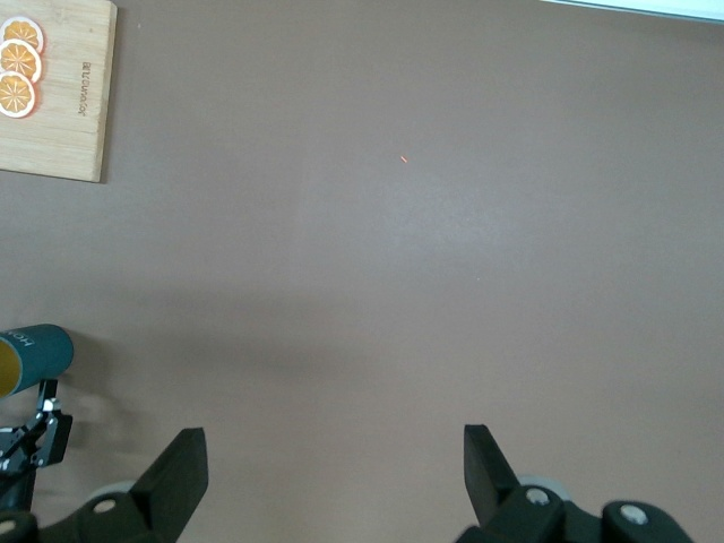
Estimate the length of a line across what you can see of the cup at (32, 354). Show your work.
Physical size ≈ 7.0 cm
Edges: (27, 327), (38, 382)
Size in the image = sqrt((38 - 27)^2 + (382 - 327)^2) = 56 px
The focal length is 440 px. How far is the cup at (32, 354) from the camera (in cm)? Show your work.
Depth = focal length * physical size / size in the image = 440 * 7.0 / 56 = 55.0 cm
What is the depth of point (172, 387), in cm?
61.1
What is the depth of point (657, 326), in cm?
60.5
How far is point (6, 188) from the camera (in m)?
0.59
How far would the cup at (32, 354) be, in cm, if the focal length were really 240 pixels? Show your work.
Depth = focal length * physical size / size in the image = 240 * 7.0 / 56 = 30.0 cm
